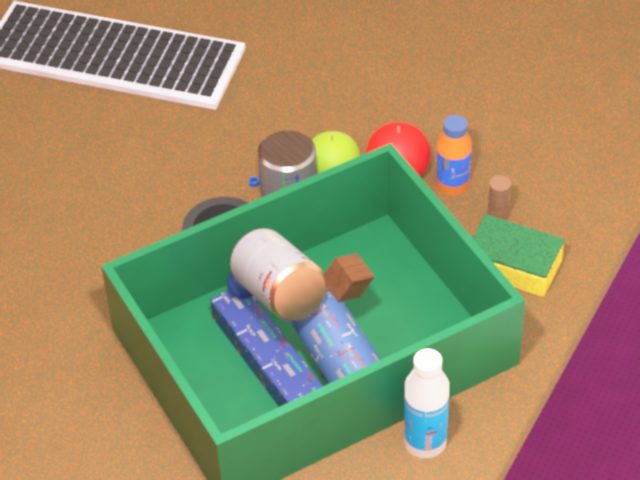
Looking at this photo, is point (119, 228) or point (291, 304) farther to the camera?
point (119, 228)

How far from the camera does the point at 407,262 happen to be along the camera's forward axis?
219.8cm

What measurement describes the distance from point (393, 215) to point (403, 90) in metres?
0.252

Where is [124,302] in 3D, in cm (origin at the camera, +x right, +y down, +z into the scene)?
(-22.7, 7.3, 201.4)

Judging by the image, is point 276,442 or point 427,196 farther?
point 427,196

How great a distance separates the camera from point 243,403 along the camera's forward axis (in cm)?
205.6

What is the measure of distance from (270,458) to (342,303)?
0.699ft

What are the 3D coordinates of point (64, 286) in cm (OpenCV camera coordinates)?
(-32.2, 5.9, 219.0)

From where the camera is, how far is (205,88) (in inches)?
94.61

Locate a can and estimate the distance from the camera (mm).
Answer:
[278, 275], 1960 mm

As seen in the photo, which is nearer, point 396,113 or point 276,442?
point 276,442

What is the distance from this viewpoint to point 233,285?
2.090 meters

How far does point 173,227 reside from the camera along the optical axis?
7.391 ft

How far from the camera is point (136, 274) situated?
81.82 inches

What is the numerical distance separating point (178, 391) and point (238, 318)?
0.181 meters

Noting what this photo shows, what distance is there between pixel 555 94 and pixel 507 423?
56.8 centimetres

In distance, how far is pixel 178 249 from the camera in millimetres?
2087

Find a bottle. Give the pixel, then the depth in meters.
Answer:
(454, 156), 2.226 meters

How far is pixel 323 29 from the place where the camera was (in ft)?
8.220
